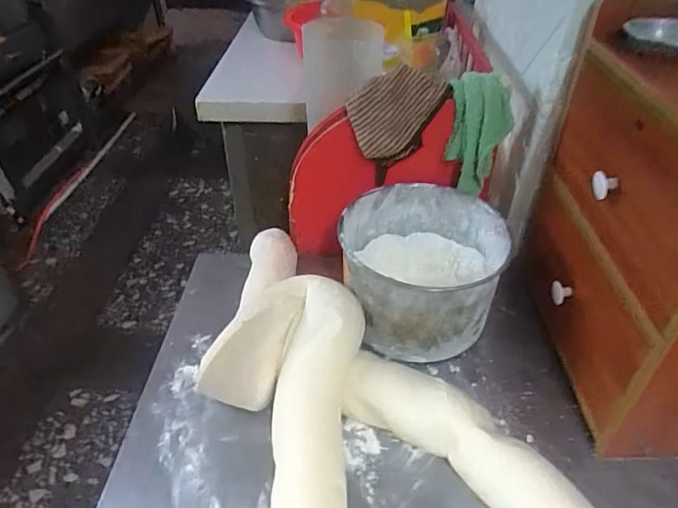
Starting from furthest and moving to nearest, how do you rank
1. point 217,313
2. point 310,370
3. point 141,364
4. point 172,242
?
point 172,242 → point 141,364 → point 217,313 → point 310,370

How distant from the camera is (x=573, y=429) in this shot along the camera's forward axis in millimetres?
564

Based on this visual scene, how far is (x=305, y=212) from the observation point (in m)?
0.76

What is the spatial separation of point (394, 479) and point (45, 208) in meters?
2.23

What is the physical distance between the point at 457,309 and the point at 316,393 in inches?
7.34

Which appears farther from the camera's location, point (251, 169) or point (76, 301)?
point (76, 301)

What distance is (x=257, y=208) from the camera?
5.218ft

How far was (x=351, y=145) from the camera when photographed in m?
0.66

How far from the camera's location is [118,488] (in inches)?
20.42

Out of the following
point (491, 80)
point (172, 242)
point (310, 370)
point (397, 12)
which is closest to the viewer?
point (310, 370)

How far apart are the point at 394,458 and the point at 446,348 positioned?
150 millimetres

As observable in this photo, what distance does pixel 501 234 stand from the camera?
64.8 centimetres

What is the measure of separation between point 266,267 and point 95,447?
1.06m

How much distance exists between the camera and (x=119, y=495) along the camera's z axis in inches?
20.22

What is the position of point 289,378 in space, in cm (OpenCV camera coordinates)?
(-5.4, 13.7, 54.6)

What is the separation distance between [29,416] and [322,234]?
4.931 feet

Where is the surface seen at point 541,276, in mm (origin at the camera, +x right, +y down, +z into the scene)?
(299, 33, 717)

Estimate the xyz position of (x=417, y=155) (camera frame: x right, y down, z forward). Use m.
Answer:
(0.108, -0.134, 0.671)

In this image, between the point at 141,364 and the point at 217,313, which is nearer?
the point at 217,313

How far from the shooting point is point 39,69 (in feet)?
7.47

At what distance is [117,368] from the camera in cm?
175.7

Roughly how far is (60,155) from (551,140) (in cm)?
251.8

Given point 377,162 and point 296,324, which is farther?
point 377,162
